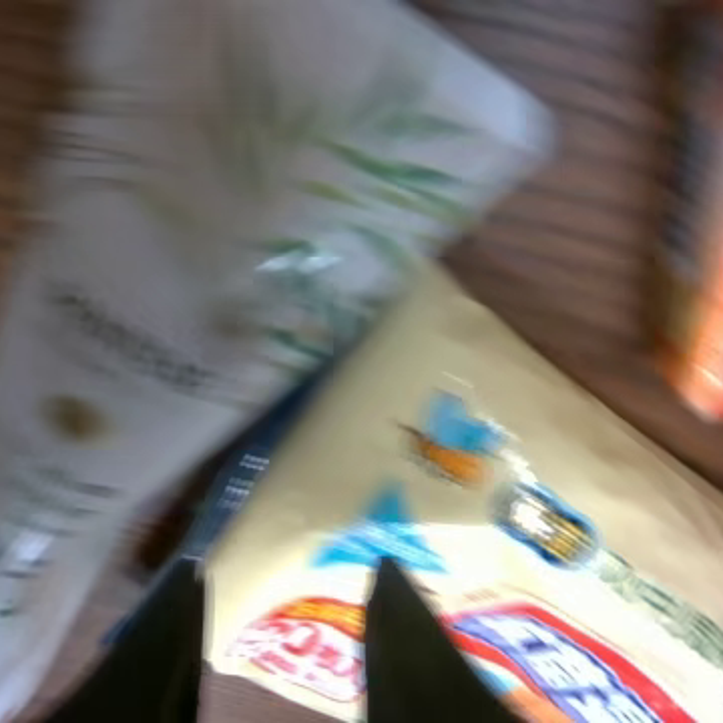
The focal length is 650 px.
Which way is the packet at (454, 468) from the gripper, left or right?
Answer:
Right.
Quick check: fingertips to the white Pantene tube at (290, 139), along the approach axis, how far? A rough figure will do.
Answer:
About 4 cm.
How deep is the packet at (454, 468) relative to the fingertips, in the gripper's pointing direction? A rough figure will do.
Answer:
About 4 cm.
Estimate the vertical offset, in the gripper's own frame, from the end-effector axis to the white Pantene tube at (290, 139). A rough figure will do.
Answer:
Up 6 cm.
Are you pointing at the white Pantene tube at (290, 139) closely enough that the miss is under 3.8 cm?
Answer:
No.
